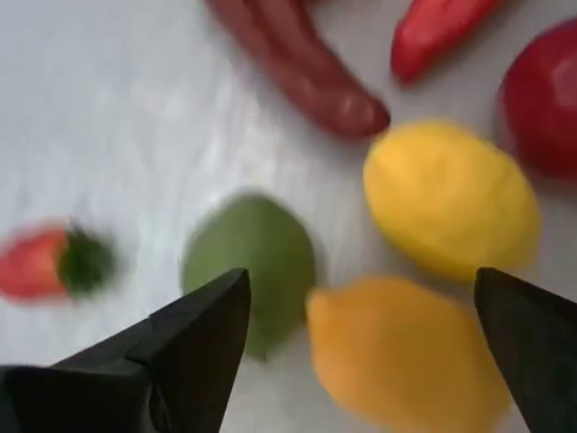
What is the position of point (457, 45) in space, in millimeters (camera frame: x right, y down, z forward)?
(73, -74, 161)

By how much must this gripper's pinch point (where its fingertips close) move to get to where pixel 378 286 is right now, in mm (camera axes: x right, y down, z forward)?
(10, 4, 24)

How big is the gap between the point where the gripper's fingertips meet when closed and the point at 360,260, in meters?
0.06

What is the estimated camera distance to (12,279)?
151mm

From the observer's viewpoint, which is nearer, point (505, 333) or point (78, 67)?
point (505, 333)

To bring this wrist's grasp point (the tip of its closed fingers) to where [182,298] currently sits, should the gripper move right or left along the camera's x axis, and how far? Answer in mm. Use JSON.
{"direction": "left", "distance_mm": 44}

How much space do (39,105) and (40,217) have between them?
0.178ft

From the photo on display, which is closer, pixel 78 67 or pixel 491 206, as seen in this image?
pixel 491 206

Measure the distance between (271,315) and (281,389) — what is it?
4.9 centimetres

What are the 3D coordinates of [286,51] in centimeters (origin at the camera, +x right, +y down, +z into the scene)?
(0.0, -6.6, 15.6)

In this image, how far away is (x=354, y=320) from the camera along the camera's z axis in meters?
0.12

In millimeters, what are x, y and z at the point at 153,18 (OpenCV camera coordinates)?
(-66, -98, 199)

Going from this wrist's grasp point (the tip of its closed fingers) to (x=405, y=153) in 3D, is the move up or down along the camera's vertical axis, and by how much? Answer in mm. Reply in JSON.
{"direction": "up", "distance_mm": 43}

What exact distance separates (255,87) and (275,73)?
3.5 centimetres

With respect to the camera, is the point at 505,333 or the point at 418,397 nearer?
the point at 505,333

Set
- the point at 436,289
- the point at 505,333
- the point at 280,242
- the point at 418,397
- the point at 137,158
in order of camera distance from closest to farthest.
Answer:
the point at 505,333, the point at 418,397, the point at 280,242, the point at 436,289, the point at 137,158

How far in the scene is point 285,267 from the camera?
13.7cm

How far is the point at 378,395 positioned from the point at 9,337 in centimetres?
15.8

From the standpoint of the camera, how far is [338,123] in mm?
150

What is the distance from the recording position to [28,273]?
150 millimetres

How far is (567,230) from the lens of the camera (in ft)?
0.54

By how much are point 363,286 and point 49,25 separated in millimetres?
198

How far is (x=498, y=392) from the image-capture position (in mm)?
118

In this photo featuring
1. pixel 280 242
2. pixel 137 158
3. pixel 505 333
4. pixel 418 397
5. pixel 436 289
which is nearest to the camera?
pixel 505 333

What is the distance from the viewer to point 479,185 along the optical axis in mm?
124

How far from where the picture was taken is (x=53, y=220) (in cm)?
18.5
